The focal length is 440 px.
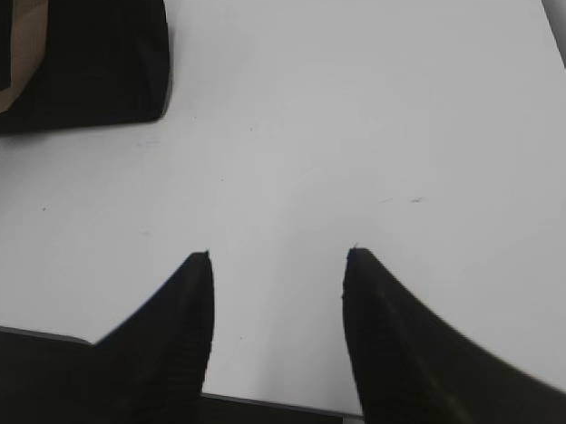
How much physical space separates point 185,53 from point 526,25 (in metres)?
0.422

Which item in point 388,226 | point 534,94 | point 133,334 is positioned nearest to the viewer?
point 133,334

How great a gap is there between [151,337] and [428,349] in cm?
4.7

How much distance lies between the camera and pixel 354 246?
380 millimetres

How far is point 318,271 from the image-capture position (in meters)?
0.367

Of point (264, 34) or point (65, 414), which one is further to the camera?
point (264, 34)

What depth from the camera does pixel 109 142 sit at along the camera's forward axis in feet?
1.412

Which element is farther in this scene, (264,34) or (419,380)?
(264,34)

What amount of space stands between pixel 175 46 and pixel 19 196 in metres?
0.234

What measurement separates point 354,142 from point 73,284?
0.920 feet

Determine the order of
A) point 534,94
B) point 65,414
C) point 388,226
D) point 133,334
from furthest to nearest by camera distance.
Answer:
point 534,94 → point 388,226 → point 133,334 → point 65,414

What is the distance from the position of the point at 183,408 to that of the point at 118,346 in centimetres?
2.1

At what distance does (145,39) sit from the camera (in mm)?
402

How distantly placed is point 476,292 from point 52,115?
405 millimetres

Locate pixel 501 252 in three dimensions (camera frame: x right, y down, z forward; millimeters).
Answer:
(186, 34, 383)

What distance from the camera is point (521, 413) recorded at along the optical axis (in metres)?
0.057

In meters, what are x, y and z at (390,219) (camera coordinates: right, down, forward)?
(0.095, 0.007, 0.395)

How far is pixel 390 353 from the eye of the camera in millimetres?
85

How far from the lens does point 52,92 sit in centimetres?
39.7

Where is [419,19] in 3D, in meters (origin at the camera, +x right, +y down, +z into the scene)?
(0.171, -0.241, 0.550)

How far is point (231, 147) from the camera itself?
432 mm

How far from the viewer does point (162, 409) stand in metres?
0.070

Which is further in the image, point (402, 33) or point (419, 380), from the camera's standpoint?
point (402, 33)
